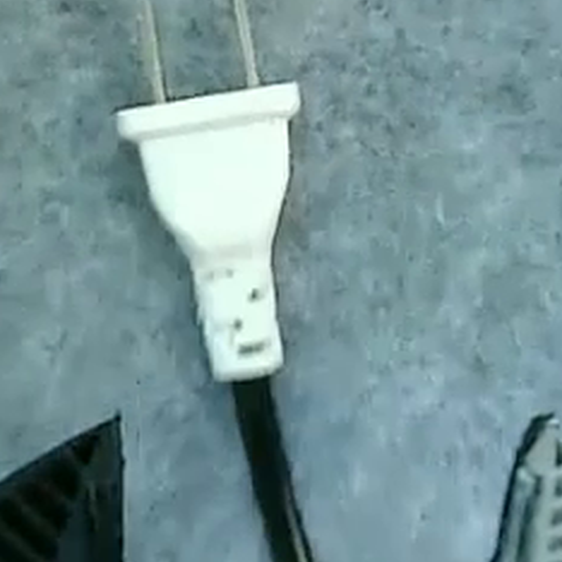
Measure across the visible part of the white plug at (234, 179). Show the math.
Actual size: about 1.8 cm
Edges: (146, 174), (287, 183)
Size in pixels = sqrt((287 - 146)^2 + (183 - 174)^2) = 141 px
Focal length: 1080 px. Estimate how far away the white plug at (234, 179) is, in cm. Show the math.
Distance from the camera = focal length * actual size / size in pixels = 1080 * 1.8 / 141 = 13.8 cm
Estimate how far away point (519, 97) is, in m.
0.14
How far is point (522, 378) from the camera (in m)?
0.14
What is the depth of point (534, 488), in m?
0.11
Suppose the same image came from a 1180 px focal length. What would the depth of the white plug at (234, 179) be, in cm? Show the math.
Distance from the camera = focal length * actual size / size in pixels = 1180 * 1.8 / 141 = 15.1 cm
